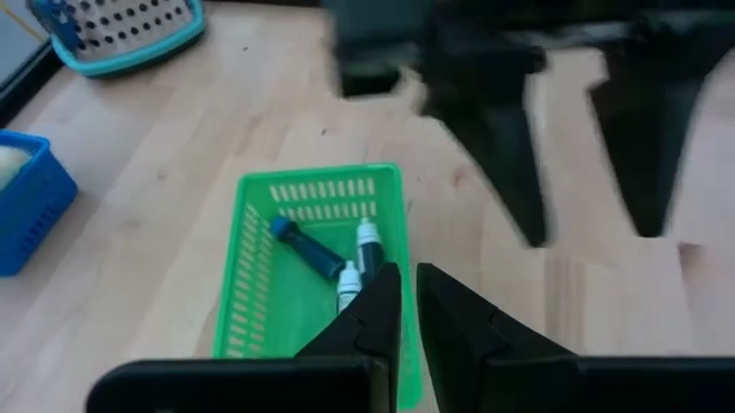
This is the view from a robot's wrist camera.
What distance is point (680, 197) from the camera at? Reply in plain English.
Point (680, 197) appears at a camera distance of 11.5 in.
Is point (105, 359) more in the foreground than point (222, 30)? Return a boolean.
True
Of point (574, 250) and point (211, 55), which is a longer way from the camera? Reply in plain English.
When point (574, 250) and point (211, 55) are compared by camera distance, the farther is point (211, 55).
